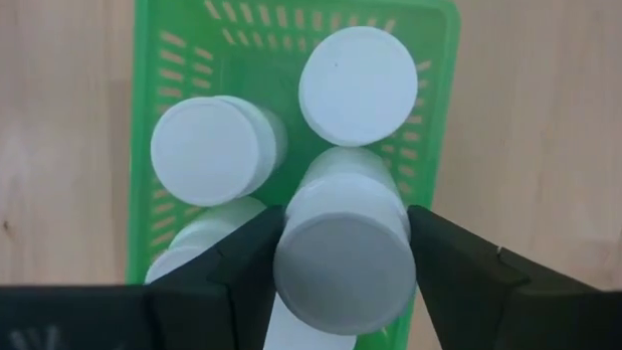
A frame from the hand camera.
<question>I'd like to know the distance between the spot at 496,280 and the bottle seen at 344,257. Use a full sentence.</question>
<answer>The estimated distance from the bottle seen at 344,257 to the spot at 496,280 is 3.3 cm.</answer>
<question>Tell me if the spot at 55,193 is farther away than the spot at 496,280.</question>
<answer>yes</answer>
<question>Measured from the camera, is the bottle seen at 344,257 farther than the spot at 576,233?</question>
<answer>no</answer>
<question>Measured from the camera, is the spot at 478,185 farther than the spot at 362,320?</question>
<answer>yes</answer>
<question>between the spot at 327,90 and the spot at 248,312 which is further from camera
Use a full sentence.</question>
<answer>Given the spot at 327,90 and the spot at 248,312, the farther one from the lens is the spot at 327,90.</answer>
